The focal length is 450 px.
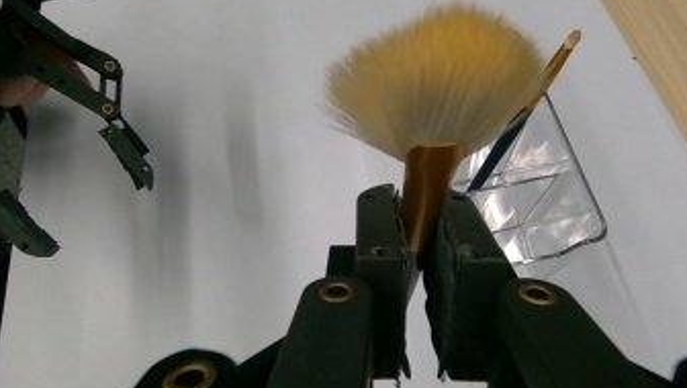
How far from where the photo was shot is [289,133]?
35.4cm

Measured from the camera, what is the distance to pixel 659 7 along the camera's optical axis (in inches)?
15.57

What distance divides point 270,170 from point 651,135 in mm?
290

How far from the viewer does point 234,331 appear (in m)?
0.296

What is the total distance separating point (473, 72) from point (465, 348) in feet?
0.159

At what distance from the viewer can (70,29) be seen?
415 millimetres

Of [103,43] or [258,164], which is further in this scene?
[103,43]

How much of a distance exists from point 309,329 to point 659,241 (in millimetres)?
316

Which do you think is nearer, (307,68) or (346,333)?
(346,333)

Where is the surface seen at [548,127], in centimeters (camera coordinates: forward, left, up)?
(22.6, -10.7, 3.5)

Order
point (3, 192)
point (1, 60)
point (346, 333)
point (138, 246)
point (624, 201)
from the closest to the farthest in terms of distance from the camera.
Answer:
1. point (346, 333)
2. point (1, 60)
3. point (3, 192)
4. point (624, 201)
5. point (138, 246)

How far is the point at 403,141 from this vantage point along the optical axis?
8.2cm

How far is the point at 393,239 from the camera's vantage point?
0.081m

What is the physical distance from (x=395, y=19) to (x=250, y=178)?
0.627ft

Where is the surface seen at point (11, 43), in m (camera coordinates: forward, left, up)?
(0.237, 0.172, 0.078)

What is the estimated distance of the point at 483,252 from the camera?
0.075 metres

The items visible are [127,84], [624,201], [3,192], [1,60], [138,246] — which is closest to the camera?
[1,60]

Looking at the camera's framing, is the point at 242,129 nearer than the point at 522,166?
No

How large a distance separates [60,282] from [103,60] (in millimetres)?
164

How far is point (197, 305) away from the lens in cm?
30.6

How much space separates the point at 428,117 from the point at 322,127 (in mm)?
276

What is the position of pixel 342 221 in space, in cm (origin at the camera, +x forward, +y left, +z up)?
(31.8, 0.0, -2.0)

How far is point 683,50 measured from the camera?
0.375 meters
